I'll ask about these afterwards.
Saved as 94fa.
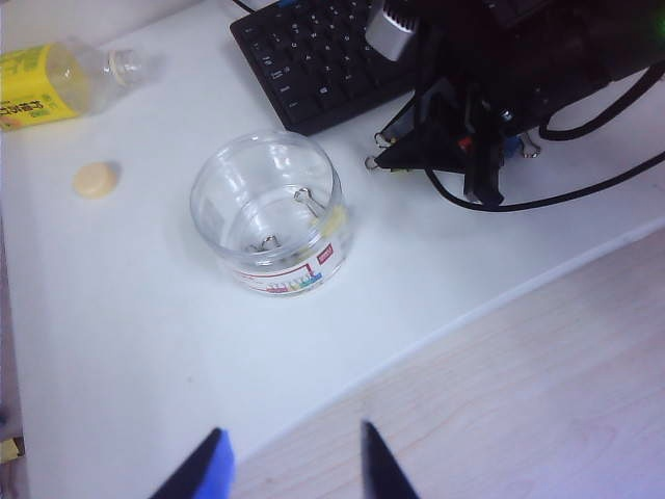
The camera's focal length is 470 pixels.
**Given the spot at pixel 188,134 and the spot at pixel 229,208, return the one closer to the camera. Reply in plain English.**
The spot at pixel 229,208 is nearer.

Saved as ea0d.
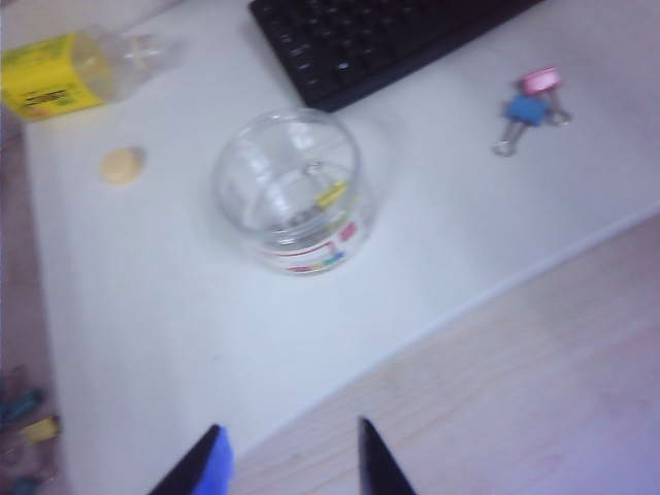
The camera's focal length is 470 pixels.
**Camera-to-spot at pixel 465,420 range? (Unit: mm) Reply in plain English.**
The spot at pixel 465,420 sits about 332 mm away.

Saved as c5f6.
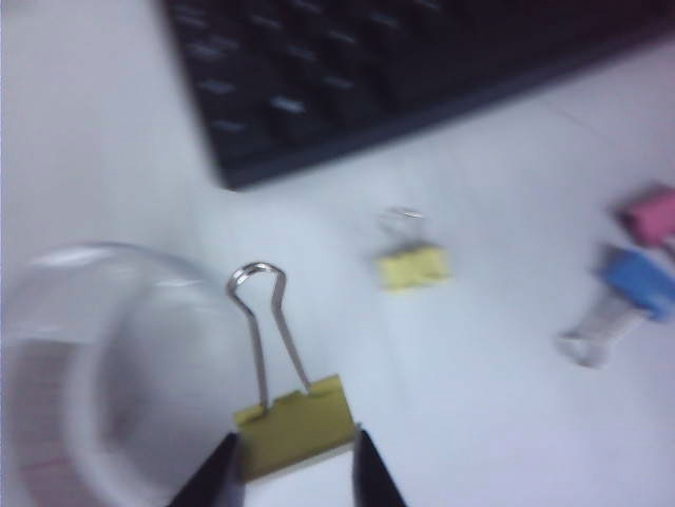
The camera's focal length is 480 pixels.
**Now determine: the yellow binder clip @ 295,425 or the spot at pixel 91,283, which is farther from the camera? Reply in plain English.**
The spot at pixel 91,283 is further away.

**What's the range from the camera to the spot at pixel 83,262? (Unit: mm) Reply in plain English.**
It's about 158 mm away.

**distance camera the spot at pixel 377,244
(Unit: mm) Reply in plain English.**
212 mm or so.

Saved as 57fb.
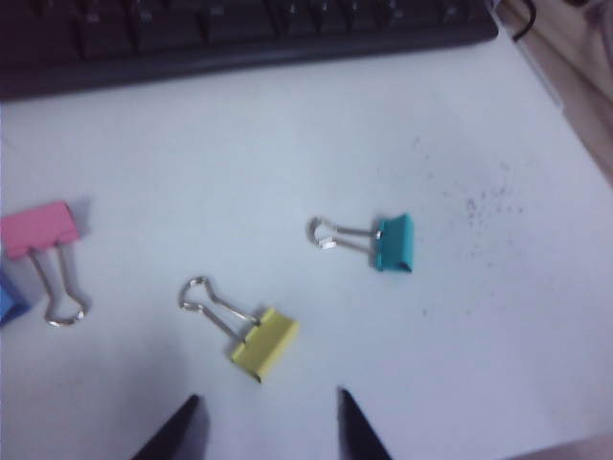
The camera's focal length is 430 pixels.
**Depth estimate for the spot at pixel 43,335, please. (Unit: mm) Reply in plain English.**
About 162 mm.

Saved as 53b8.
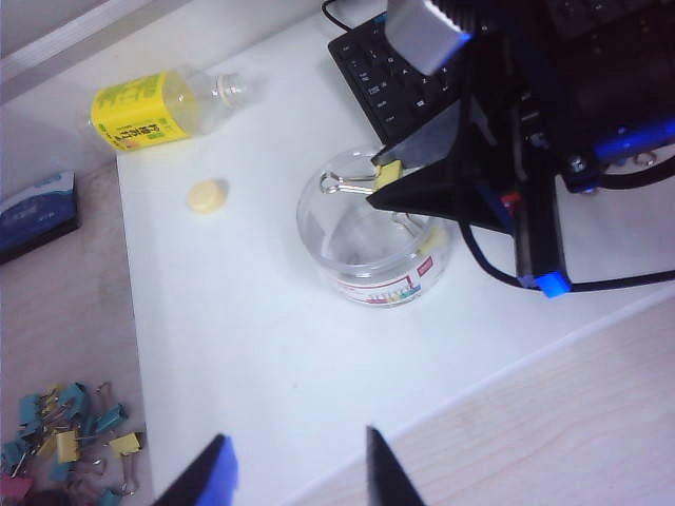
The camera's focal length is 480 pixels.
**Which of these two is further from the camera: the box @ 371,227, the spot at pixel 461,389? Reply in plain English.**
The box @ 371,227.

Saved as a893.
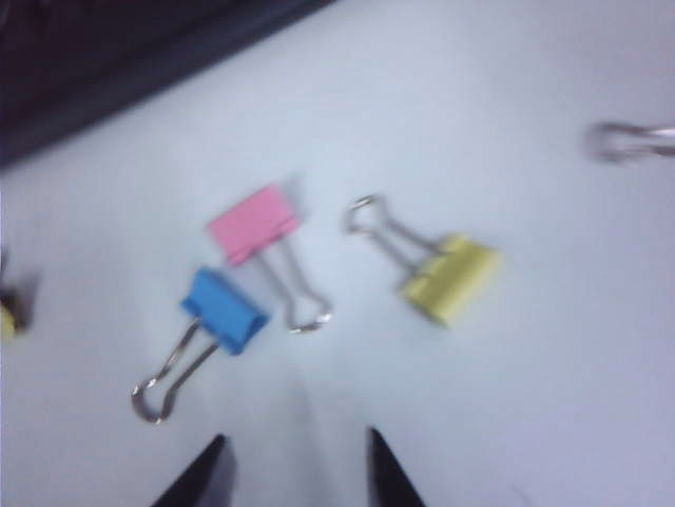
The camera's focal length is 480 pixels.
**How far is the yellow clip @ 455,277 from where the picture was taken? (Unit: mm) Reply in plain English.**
Roughly 142 mm.

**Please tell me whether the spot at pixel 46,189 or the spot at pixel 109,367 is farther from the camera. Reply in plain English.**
The spot at pixel 46,189 is farther.

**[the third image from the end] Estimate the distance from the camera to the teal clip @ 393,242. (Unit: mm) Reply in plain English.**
Estimated at 202 mm.

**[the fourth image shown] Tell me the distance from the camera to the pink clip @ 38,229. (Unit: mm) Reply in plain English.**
It's about 171 mm away.

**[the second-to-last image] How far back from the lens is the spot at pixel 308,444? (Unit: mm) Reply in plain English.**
324 mm, roughly.

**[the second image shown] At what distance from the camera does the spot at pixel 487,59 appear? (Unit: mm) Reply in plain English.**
Roughly 389 mm from the viewpoint.

